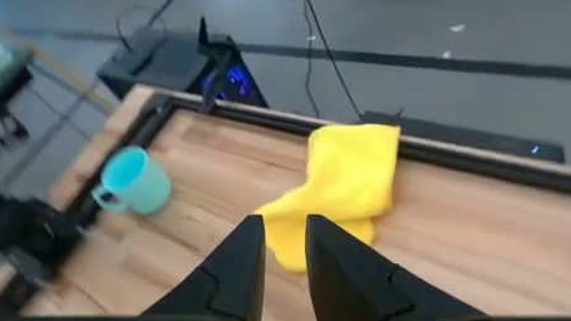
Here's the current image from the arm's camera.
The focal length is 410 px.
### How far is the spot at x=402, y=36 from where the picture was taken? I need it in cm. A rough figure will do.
213

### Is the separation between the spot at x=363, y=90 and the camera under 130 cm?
no

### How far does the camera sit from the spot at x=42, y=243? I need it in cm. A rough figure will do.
68

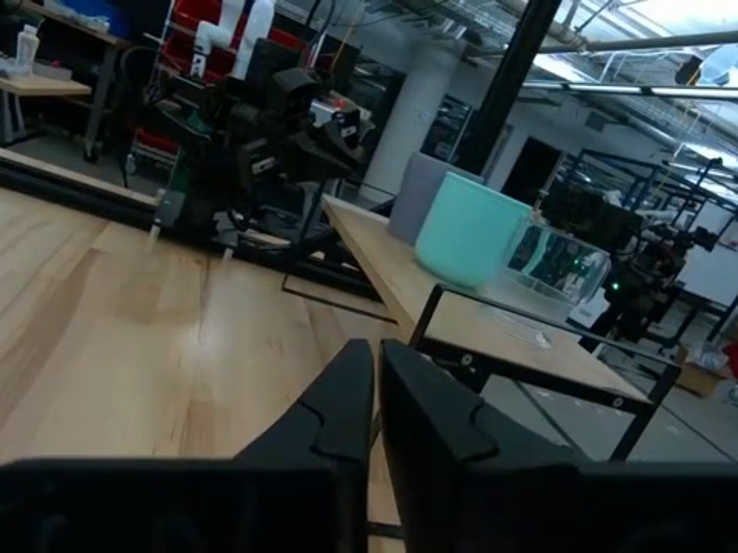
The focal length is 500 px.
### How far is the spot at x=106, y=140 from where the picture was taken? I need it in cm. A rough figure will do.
339

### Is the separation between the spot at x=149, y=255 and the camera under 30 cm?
no

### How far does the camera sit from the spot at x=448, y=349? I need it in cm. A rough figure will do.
32

